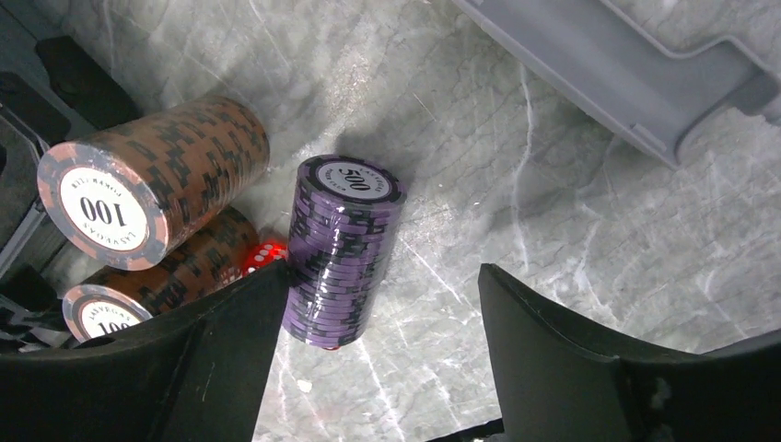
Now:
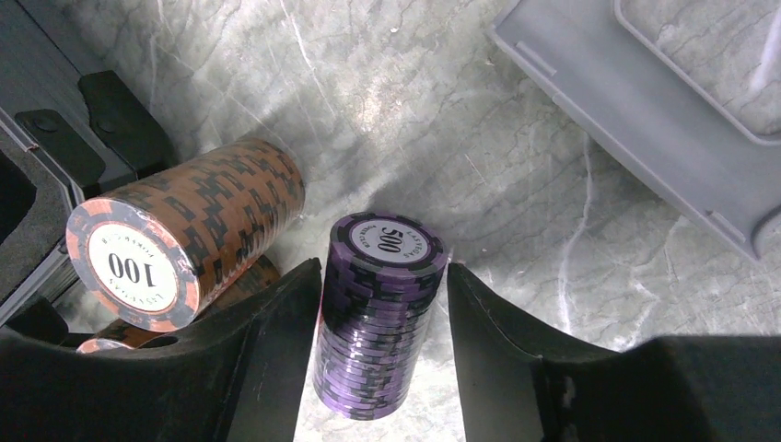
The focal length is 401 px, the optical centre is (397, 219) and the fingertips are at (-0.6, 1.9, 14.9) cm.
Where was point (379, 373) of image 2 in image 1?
[343, 309]
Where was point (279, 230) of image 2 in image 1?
[246, 180]
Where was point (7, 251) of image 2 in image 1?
out of view
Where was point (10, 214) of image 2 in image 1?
out of view
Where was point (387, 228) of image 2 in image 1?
[350, 170]
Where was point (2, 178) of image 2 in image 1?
out of view
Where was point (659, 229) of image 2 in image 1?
[596, 150]
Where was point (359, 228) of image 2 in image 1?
[324, 169]
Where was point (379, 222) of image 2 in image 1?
[342, 164]
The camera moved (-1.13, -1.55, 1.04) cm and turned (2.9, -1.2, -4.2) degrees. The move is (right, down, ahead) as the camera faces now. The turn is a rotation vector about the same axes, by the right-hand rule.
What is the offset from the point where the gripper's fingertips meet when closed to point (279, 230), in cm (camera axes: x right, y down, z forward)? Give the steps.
Same point in image 1: (246, 180)
Lens distortion: small
Without the rotation = (246, 180) rotated by (-2.9, 1.2, 4.2) degrees = (259, 190)
Parallax in y = 190 − 230 = -40 px
Pixels from centre = 190 − 219 = -29 px
Depth = (focal length × move down − pixels from centre × move ahead) ÷ parallax = (401 × (-1.55) − (-29) × 1.04) ÷ (-40) = (-621.55 − (-30.16)) ÷ (-40) = -591.39 ÷ (-40) = 14.8 cm
Right of the camera = (x − centre x) × depth ÷ focal length = (279 − 397) × 14.8 ÷ 401 = -4.4 cm
Down from the camera = (y − centre y) × depth ÷ focal length = (230 − 219) × 14.8 ÷ 401 = 0.4 cm
Offset = (right, down, depth) − fingertips = (-4.4, 0.4, 14.8) − (-0.6, 1.9, 14.9) = (-3.8, -1.5, -0.1) cm
If I closed now, would that point be between the fingertips? maybe
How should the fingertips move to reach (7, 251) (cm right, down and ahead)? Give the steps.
Same point in image 1: out of view, so can't triangulate
Estimated depth ≈ 13.6 cm
Right of the camera ≈ -13.4 cm
Down from the camera ≈ 1.1 cm
Offset = (right, down, depth) − fingertips = (-13.4, 1.1, 13.6) − (-0.6, 1.9, 14.9) = (-12.8, -0.8, -1.3) cm
If I closed now, would that point be between the fingertips? no
